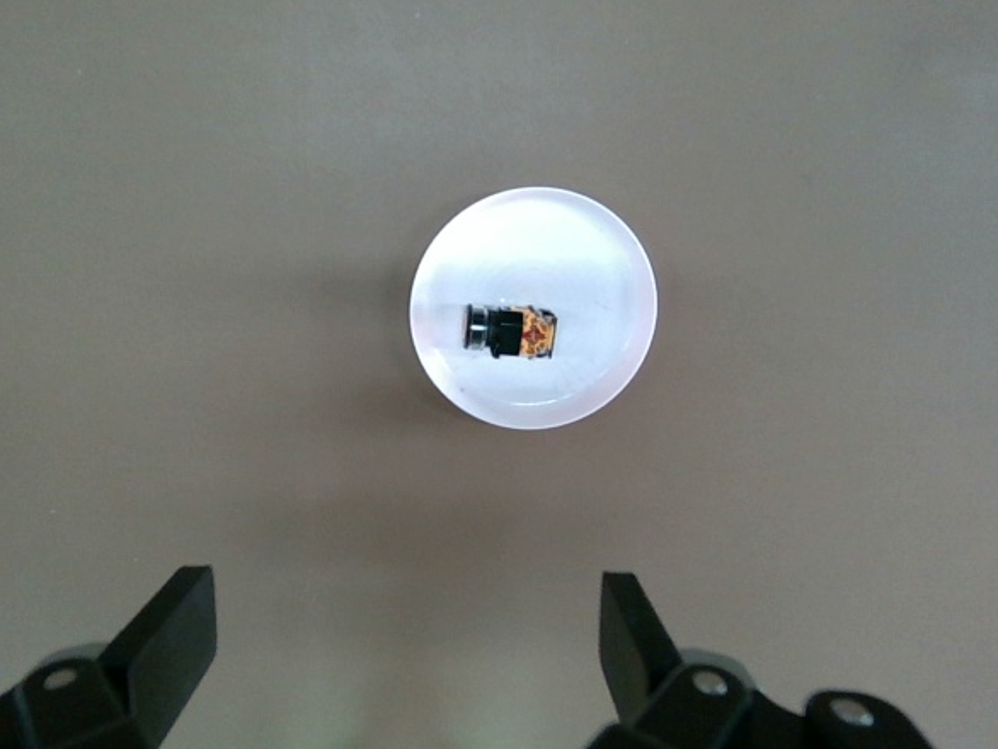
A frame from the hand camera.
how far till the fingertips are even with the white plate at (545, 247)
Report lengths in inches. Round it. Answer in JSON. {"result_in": 14}
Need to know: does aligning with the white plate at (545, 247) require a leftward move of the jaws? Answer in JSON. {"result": false}
